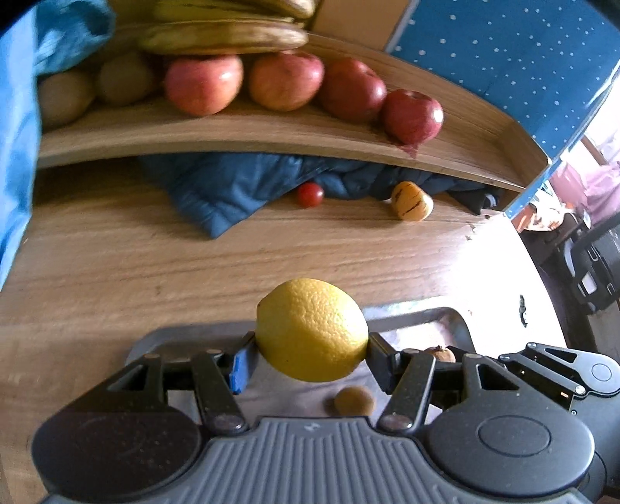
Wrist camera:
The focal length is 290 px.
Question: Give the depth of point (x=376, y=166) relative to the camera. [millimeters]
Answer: 289 millimeters

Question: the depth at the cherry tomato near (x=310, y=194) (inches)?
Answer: 10.5 inches

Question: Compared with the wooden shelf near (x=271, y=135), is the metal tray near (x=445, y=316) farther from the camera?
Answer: Yep

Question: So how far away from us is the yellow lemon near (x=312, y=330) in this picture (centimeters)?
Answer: 12.4 centimeters

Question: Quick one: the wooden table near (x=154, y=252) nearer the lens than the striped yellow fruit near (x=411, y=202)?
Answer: Yep

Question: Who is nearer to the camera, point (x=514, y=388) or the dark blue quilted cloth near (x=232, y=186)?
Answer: Point (x=514, y=388)

